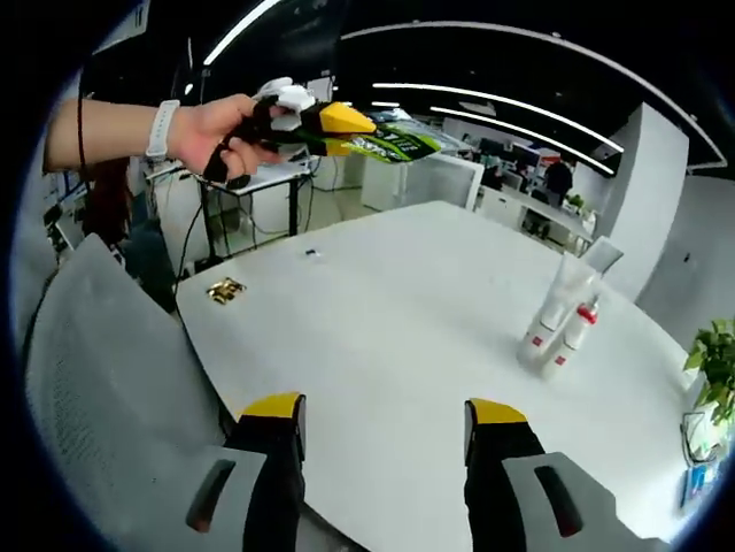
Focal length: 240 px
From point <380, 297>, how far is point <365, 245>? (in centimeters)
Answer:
Looks like 20 cm.
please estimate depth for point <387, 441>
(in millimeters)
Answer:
It's roughly 225 mm from the lens.
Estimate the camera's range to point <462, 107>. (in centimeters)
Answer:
About 441 cm from the camera.
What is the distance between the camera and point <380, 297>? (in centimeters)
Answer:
Somewhere near 43 cm.
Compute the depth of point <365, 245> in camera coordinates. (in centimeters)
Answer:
Around 59 cm.
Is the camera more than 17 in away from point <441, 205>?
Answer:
Yes.
